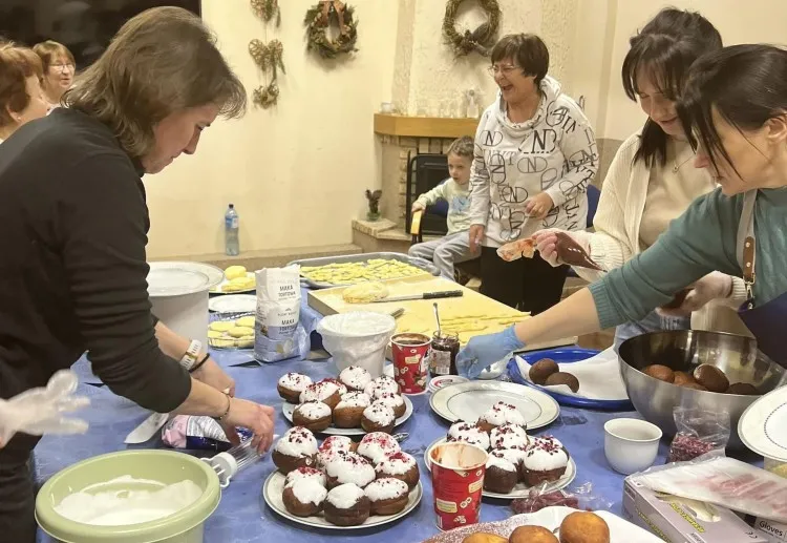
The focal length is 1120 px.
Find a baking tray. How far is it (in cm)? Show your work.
Position in the image: (361, 259)
Endpoints: (288, 265), (431, 263)
Span in the image = sqrt((431 - 288)**2 + (265 - 263)**2) = 143 px
True span ~ 37.3 cm
Distance = focal length * true span / span in the image = 1120 * 37.3 / 143 = 292.1 cm
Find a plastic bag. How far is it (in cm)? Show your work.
Position in the image: (560, 499)
Endpoints: (511, 502), (610, 501)
Span in the image = sqrt((610 - 511)**2 + (502 - 501)**2) = 99 px
True span ~ 13.5 cm
Distance = focal length * true span / span in the image = 1120 * 13.5 / 99 = 152.7 cm
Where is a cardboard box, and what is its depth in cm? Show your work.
Position in the image: (683, 519)
Endpoints: (623, 502), (767, 542)
Span in the image = sqrt((767 - 623)**2 + (542 - 502)**2) = 149 px
True span ~ 19.4 cm
Distance = focal length * true span / span in the image = 1120 * 19.4 / 149 = 145.8 cm
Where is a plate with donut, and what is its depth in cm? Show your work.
Position in the image: (550, 529)
Endpoints: (424, 542), (655, 536)
Span in the image = sqrt((655 - 424)**2 + (542 - 536)**2) = 231 px
True span ~ 29.0 cm
Distance = focal length * true span / span in the image = 1120 * 29.0 / 231 = 140.6 cm
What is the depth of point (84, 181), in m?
1.400
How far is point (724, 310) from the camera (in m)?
2.034
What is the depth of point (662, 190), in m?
2.186
